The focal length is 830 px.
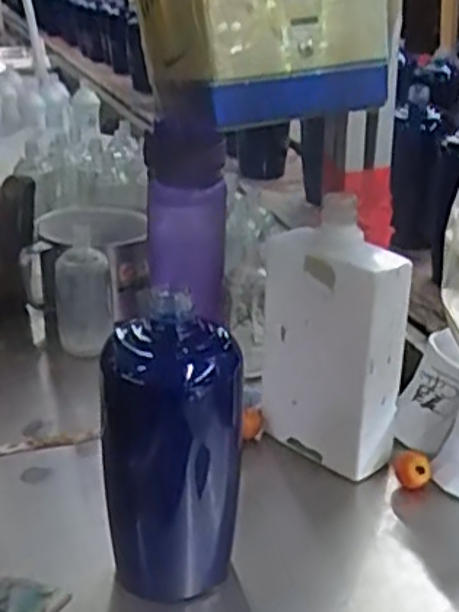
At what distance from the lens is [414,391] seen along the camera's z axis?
0.648 metres

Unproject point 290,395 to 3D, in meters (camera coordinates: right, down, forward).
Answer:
(0.048, 0.071, 0.647)

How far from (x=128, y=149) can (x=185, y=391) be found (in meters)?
0.775

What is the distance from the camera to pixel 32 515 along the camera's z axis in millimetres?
632

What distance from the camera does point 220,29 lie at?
1.731ft

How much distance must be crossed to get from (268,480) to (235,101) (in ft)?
0.981

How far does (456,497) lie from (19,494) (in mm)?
329

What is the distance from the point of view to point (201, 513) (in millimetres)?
511

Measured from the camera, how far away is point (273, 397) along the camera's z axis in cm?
65.9

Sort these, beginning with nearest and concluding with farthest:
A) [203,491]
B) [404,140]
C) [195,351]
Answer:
[195,351], [203,491], [404,140]

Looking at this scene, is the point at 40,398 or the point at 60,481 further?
the point at 40,398

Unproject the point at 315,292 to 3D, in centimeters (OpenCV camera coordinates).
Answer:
(6.3, -1.0, 60.5)

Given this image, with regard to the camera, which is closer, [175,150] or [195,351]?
[195,351]

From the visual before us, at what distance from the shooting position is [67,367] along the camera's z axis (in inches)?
31.33

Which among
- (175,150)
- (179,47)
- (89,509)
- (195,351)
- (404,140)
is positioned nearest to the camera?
(195,351)

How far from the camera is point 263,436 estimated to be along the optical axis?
0.677 meters

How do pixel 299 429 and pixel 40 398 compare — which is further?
pixel 40 398

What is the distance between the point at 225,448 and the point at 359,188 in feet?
0.849

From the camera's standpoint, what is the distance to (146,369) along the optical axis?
462 mm

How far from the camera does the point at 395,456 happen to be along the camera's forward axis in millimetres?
639

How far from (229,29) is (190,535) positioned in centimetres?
32.1

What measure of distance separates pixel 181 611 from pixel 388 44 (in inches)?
15.76

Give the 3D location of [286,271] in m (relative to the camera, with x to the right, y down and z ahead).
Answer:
(0.042, -0.025, 0.615)
